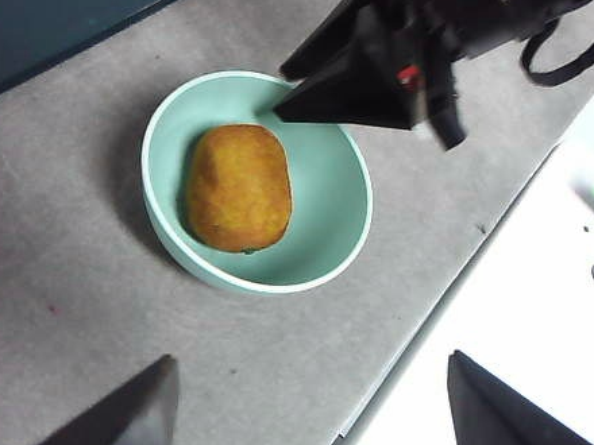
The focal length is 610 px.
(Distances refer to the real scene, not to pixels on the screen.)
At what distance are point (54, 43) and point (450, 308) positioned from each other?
279 millimetres

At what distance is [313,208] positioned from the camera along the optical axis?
1.149 ft

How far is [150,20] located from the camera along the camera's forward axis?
1.234ft

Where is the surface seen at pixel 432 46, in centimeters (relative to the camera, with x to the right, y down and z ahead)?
(6.2, -8.0, 27.8)

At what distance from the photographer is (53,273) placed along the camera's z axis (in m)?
0.299

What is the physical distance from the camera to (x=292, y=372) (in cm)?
33.0

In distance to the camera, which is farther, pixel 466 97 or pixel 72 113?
pixel 466 97

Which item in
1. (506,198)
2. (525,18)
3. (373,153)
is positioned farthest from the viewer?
(506,198)

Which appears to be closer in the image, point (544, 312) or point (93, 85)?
point (93, 85)

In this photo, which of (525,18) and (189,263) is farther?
(189,263)

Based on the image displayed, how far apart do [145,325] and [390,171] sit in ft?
0.636

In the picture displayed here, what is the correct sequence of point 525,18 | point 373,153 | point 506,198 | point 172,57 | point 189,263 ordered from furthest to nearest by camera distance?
point 506,198
point 373,153
point 172,57
point 189,263
point 525,18

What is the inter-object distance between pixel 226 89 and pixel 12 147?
11.0 centimetres

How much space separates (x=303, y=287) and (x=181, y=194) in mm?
88

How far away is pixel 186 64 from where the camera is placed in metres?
0.376

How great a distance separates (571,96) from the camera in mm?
531

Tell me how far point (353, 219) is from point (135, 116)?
13.5cm

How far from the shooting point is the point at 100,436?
0.295 feet

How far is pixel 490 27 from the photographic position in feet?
0.880

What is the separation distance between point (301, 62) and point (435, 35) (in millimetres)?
89

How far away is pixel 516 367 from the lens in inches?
15.48

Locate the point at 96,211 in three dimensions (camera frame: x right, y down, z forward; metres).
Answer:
(-0.103, -0.006, 0.319)

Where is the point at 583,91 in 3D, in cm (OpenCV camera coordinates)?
(25.6, -11.8, 54.2)
